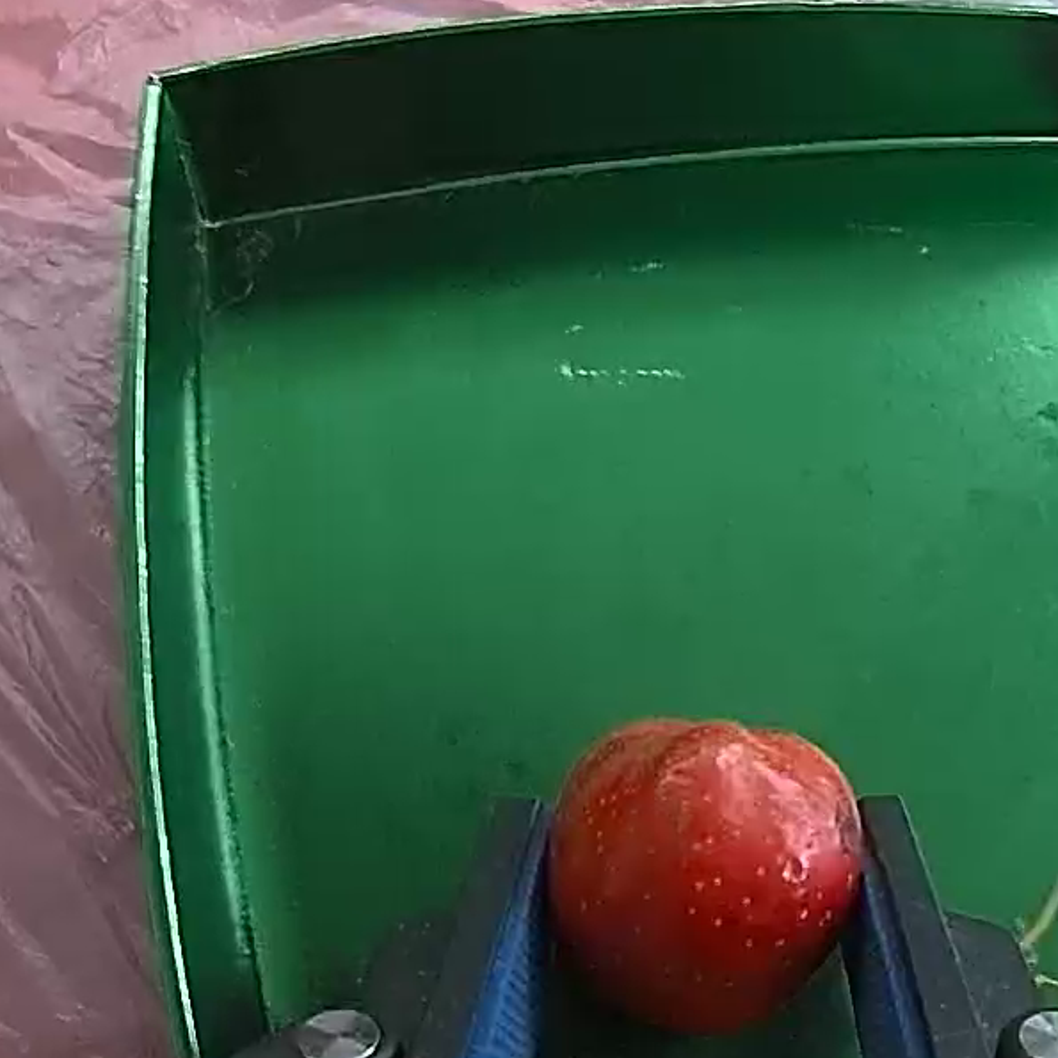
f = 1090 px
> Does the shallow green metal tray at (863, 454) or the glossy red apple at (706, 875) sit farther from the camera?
shallow green metal tray
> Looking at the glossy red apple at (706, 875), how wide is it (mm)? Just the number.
32
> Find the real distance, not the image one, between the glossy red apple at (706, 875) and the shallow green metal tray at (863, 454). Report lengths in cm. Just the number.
8.2
